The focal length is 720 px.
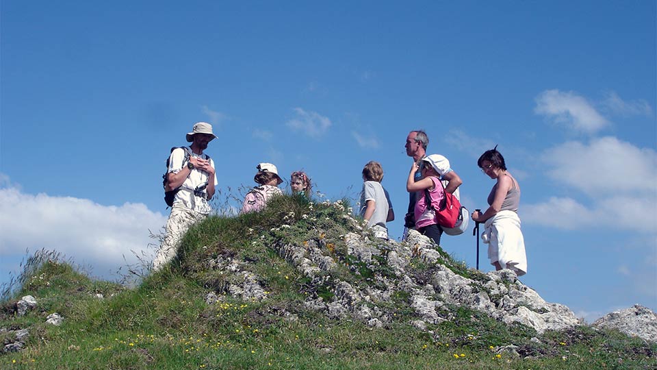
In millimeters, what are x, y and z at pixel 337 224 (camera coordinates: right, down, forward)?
(129, 594, 10867)

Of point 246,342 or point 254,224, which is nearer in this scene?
point 246,342

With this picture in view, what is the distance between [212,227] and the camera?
1082cm

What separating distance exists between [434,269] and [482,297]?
2.96ft

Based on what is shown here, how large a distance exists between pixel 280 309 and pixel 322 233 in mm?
1969

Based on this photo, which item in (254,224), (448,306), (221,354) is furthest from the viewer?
(254,224)

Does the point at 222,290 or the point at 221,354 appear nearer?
the point at 221,354

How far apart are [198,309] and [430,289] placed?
3.09m

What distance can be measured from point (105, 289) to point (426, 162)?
6052 millimetres

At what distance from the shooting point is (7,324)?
10.2 m

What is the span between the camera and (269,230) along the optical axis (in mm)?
10805

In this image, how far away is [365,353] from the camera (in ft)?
25.8

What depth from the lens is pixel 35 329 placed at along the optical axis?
966 centimetres

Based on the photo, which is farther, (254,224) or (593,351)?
(254,224)

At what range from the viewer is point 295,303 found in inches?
360

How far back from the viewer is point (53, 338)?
30.4 feet

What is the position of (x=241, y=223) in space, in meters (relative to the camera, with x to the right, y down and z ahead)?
(-1.31, 0.59, 10.94)

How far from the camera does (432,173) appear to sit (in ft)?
36.3

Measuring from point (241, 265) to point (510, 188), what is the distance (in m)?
4.12

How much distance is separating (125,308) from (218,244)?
1.67m

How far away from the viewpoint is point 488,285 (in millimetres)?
9898

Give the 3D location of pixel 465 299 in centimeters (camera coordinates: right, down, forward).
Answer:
(183, 153, 966)

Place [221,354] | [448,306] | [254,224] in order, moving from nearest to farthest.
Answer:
[221,354]
[448,306]
[254,224]
